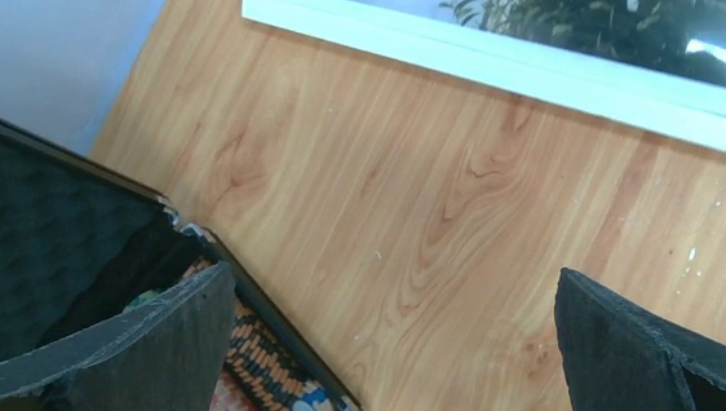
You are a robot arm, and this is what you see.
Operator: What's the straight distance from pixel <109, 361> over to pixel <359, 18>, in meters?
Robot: 0.412 meters
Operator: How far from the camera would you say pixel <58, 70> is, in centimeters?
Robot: 48.3 centimeters
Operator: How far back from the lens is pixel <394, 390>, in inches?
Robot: 16.1 inches
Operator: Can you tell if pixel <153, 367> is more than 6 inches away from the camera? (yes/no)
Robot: No
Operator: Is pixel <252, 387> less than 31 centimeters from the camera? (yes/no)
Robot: No
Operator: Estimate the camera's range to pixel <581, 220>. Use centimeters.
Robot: 38.7 centimeters
